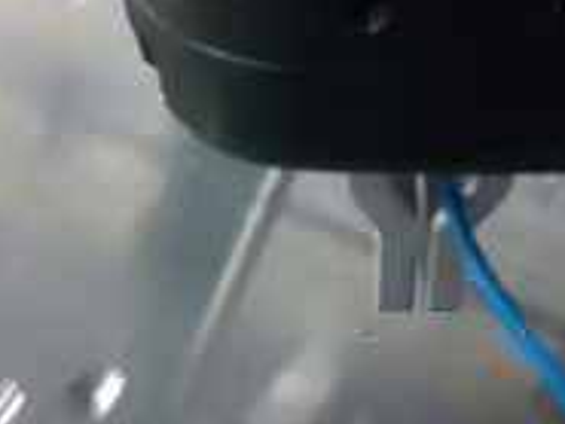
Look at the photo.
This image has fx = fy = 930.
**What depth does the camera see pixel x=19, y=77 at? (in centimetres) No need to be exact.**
18

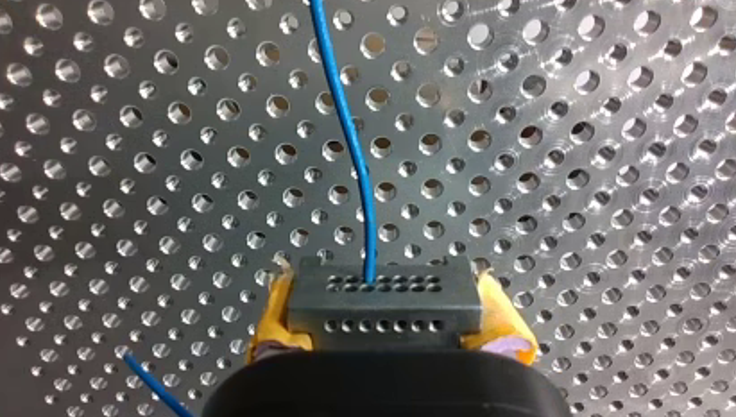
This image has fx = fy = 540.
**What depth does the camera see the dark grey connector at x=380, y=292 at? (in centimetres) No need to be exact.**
12

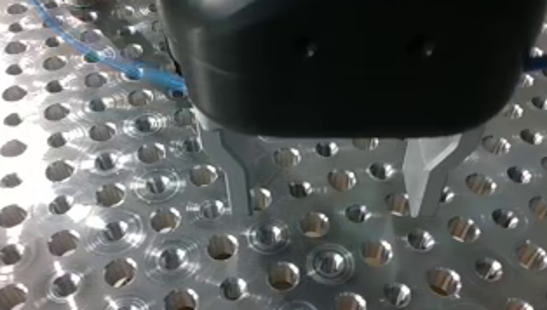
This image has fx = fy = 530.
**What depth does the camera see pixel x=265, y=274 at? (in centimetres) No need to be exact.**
15

